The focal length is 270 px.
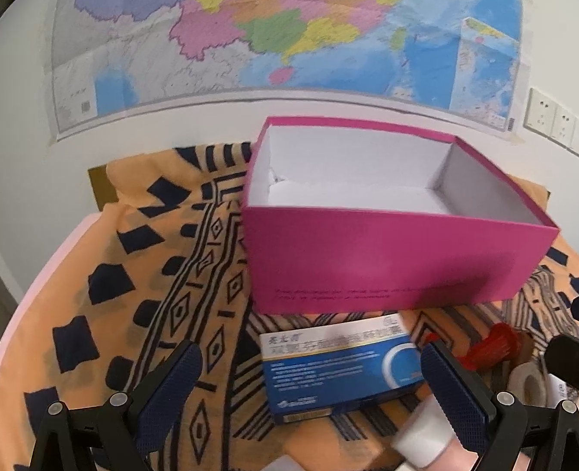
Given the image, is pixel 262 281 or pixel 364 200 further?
pixel 364 200

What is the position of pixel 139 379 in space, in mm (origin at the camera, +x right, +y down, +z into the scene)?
(-120, 106, 161)

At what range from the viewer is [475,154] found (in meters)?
0.30

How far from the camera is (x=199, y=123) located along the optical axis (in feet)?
1.31

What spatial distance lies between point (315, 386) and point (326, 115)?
372mm

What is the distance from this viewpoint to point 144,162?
0.40 m

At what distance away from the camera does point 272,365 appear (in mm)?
157

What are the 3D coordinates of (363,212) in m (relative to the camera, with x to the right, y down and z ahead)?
(0.044, -0.014, 0.154)

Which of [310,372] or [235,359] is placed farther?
[235,359]

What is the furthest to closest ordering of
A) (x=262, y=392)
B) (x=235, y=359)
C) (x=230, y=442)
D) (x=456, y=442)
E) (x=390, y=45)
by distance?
1. (x=390, y=45)
2. (x=235, y=359)
3. (x=262, y=392)
4. (x=230, y=442)
5. (x=456, y=442)

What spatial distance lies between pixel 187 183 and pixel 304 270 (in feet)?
1.04

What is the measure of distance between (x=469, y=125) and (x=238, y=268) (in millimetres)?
439

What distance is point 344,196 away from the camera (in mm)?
375

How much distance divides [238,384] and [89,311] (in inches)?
7.00

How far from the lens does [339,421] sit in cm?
14.4

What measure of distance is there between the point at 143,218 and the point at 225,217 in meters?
0.13

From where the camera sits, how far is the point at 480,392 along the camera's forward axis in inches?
2.23

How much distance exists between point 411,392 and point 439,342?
9.8cm

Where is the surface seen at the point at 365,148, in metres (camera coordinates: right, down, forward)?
(0.108, -0.130, 0.366)

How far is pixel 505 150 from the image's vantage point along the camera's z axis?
1.205ft

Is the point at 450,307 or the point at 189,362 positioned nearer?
the point at 189,362

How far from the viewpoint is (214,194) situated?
0.43 meters

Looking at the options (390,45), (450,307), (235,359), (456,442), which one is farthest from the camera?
(390,45)
